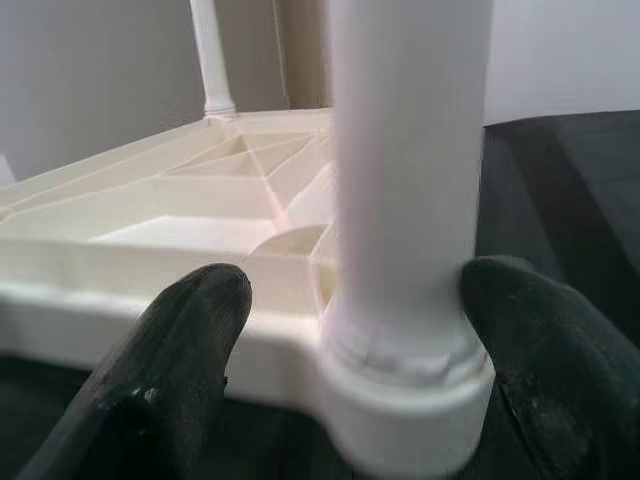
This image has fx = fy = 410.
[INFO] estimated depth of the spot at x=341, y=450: 114mm
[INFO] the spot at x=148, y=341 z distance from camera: 64mm
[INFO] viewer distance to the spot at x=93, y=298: 149mm
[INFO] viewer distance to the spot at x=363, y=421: 101mm
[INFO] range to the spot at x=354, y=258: 97mm
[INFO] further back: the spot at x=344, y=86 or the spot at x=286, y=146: The spot at x=286, y=146
